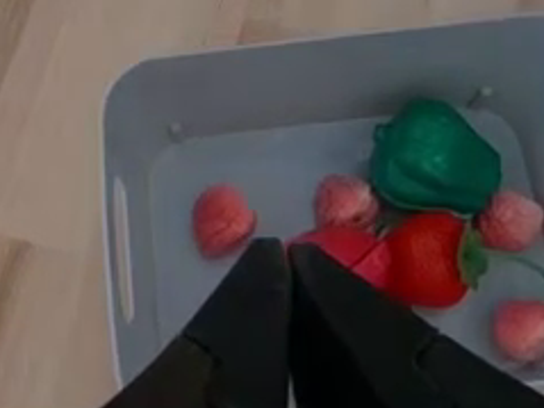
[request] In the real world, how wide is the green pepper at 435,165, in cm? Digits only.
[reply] 5.4
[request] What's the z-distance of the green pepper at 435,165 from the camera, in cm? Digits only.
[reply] 30.8
